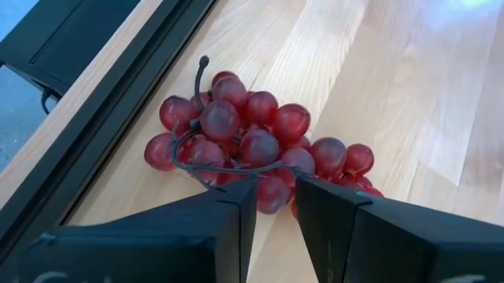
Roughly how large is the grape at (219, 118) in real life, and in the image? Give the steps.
Real span ≈ 1.9 cm
Edge pixels: (219, 101), (219, 140)
Span in pixels = 140 - 101 = 39 px
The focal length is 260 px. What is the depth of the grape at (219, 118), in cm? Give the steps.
Depth = focal length * real span / span in pixels = 260 * 1.9 / 39 = 12.7 cm
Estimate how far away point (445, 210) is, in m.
0.207
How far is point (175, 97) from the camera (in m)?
0.133
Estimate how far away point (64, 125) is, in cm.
12.9
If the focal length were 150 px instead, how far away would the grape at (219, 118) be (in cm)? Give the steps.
Depth = focal length * real span / span in pixels = 150 * 1.9 / 39 = 7.3 cm
